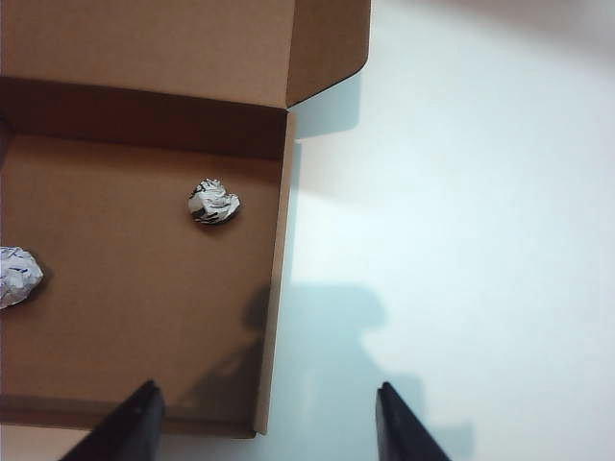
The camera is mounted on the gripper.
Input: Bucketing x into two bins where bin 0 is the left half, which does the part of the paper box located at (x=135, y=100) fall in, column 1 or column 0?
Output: column 0
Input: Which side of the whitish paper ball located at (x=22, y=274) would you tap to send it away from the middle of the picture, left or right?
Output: right
